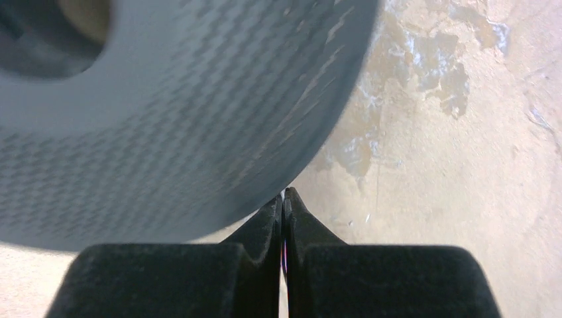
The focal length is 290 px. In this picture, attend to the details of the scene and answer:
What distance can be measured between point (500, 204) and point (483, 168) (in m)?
0.034

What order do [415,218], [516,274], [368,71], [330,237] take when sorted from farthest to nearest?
[516,274], [415,218], [368,71], [330,237]

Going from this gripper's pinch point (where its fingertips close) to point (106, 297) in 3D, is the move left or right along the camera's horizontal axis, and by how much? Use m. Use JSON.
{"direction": "left", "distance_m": 0.018}

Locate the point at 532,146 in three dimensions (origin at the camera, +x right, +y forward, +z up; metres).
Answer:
(0.190, 0.219, 0.013)

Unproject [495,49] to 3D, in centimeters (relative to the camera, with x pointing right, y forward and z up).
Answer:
(14.9, 20.2, 8.1)

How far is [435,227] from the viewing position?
8.47 inches

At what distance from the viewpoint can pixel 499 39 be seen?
0.661 feet

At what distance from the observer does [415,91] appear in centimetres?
19.7

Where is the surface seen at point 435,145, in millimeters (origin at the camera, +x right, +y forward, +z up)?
(107, 205, 13)

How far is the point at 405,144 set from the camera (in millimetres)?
201

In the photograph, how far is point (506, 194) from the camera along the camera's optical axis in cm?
22.1

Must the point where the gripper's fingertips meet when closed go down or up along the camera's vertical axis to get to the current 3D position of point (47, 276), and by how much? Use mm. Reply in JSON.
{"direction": "down", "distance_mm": 54}

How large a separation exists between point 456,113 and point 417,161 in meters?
0.045

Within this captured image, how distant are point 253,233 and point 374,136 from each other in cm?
13.7

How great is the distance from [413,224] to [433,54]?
0.398ft

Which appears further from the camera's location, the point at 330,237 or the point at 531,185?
the point at 531,185

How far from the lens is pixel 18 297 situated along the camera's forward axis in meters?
0.174

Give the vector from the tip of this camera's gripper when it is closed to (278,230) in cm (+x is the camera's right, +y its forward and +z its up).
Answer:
(-0.1, -6.0, -0.6)

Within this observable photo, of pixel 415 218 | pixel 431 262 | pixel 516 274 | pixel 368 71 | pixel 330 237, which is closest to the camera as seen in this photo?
pixel 431 262

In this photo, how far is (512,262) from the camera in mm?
232

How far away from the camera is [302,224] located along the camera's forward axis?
9.3cm

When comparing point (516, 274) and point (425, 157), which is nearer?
point (425, 157)

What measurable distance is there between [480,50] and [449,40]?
0.085 ft

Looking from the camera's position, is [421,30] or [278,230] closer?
[278,230]

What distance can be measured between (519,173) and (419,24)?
140mm

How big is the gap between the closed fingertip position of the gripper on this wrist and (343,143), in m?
0.066

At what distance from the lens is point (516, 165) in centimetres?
21.9
